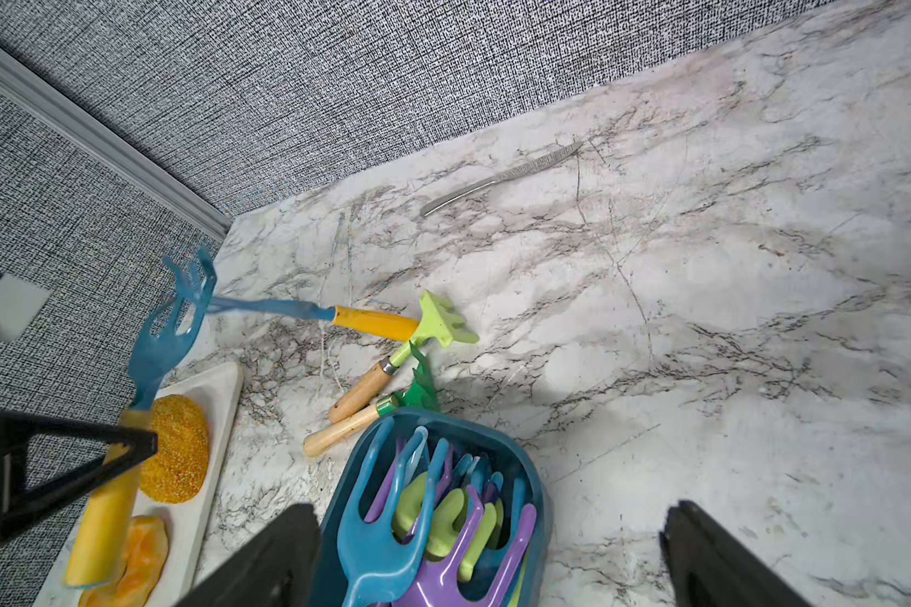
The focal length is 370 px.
1. In the unaltered camera image, is the yellow handle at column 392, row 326 to the left or right of the gripper?
a. left
b. right
a
2. If the gripper sweeps from the far left of the camera view to the far right, does it pass the yellow handle before or after passing its current position?
a. after
b. before
b
